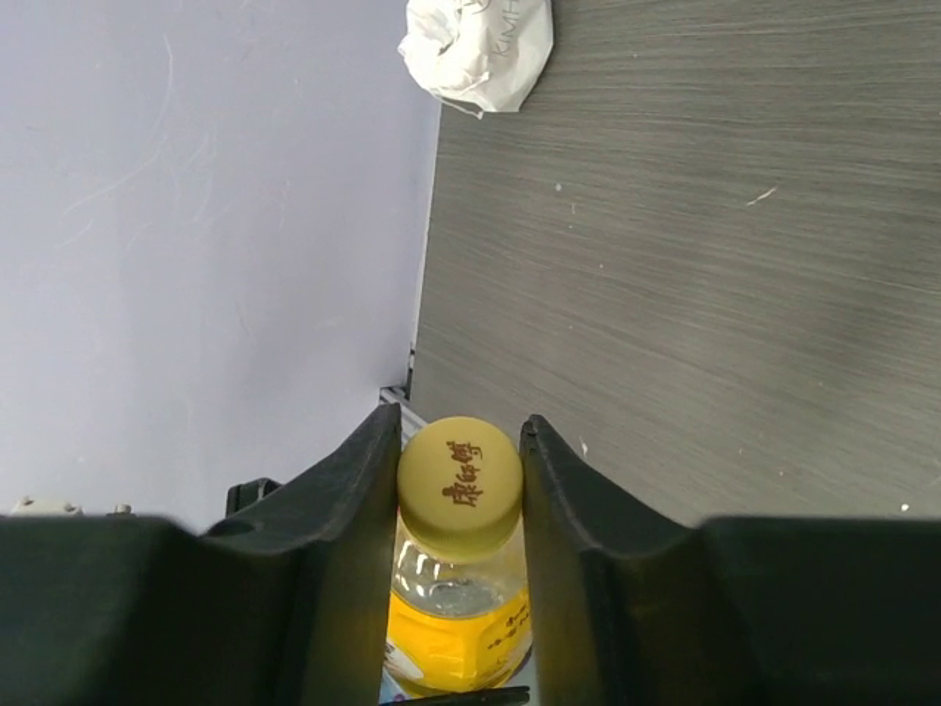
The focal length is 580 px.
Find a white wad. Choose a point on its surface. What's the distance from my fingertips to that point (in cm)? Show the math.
Where the fingertips would meet: at (461, 422), depth ≈ 14.9 cm
White wad: at (478, 52), depth ≈ 53.1 cm
Forward = object depth - fingertip depth = 53.1 - 14.9 = 38.2 cm
Right of the fingertips ≈ 0.8 cm
Down from the fingertips ≈ -29.6 cm
Straight-line distance = sqrt(forward^2 + right^2 + down^2) = sqrt(38.2^2 + 0.8^2 + (-29.6)^2) = 48.3 cm
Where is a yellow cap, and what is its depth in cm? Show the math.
Position in the image: (459, 466)
Edge pixels: (459, 418), (459, 562)
Apparent span = 562 - 418 = 144 px
True span ≈ 3.2 cm
Depth = focal length * true span / apparent span = 580 * 3.2 / 144 = 12.9 cm
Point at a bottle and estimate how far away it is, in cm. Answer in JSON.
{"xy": [459, 602], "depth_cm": 16.4}
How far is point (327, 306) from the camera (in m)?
0.80
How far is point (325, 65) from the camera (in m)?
0.69
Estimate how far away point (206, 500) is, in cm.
79.5
